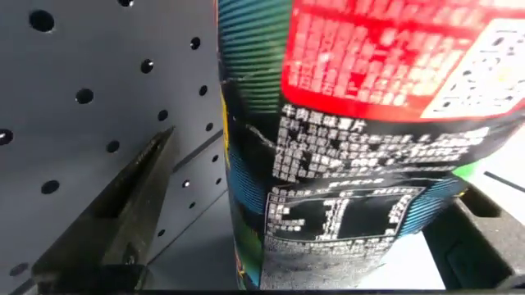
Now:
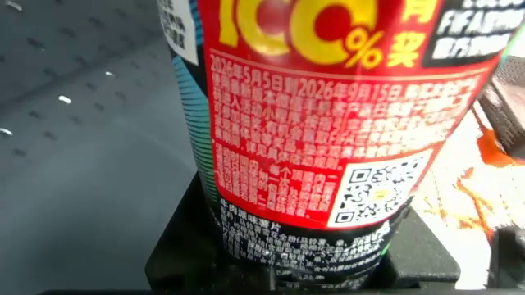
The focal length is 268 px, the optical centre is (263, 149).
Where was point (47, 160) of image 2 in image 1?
[184, 233]
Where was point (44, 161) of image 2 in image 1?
[180, 234]
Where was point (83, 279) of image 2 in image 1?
out of view
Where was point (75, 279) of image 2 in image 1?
out of view
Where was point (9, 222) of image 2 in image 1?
out of view
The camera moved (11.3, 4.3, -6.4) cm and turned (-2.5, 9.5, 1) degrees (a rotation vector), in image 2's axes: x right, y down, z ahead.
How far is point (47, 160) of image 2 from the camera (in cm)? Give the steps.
In image 1: (184, 233)
Lens distortion: small
Without the rotation = (184, 233) rotated by (2.5, -9.5, -1) degrees = (136, 227)
Parallax in x = 136 - 47 = 89 px
Pixels from centre = 136 - 263 = -127 px
Depth = (focal length × move right - pixels from centre × move ahead) / parallax = (268 × 11.3 - (-127) × (-6.4)) / 89 = (3028.4 - 812.8) / 89 = 2215.6 / 89 = 24.9 cm
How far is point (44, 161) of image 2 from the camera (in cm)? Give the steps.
In image 1: (180, 234)
Lens distortion: small
Without the rotation = (180, 234) rotated by (2.5, -9.5, -1) degrees = (131, 228)
Parallax in x = 131 - 44 = 87 px
Pixels from centre = 131 - 263 = -132 px
Depth = (focal length × move right - pixels from centre × move ahead) / parallax = (268 × 11.3 - (-132) × (-6.4)) / 87 = (3028.4 - 844.8) / 87 = 2183.6 / 87 = 25.1 cm
